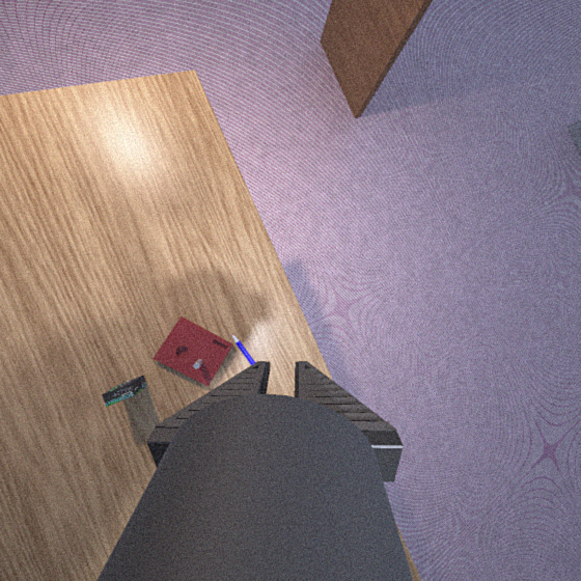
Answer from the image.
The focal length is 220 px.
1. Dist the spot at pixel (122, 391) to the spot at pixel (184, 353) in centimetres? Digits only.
10.2
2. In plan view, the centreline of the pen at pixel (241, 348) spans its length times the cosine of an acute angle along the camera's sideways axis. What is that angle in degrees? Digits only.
54
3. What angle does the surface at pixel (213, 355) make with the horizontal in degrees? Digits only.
0
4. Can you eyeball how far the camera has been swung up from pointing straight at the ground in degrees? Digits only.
15
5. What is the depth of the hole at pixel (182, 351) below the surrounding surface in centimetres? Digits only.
0.8
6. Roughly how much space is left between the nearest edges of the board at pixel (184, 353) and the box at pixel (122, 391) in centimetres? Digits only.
3.4
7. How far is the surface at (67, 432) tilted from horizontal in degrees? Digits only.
0
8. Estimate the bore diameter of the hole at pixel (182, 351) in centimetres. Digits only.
2.2
